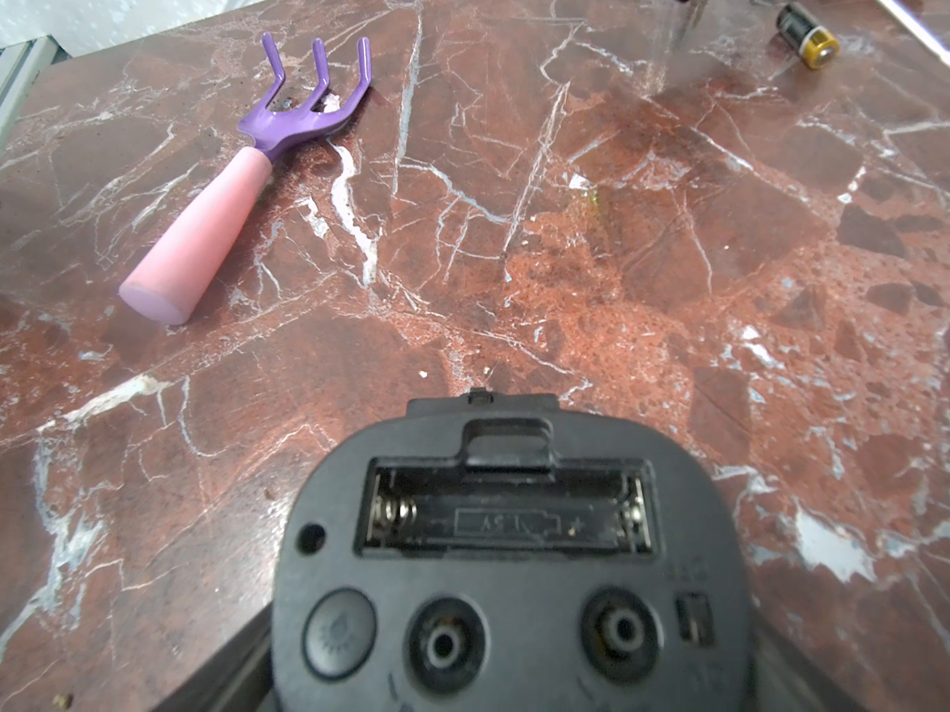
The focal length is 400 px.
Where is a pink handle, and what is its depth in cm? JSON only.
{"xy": [163, 288], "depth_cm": 17.3}
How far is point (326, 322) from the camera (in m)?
0.179
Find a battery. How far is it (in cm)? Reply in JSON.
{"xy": [808, 38], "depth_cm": 23.2}
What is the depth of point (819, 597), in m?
0.112
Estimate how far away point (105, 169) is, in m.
0.266
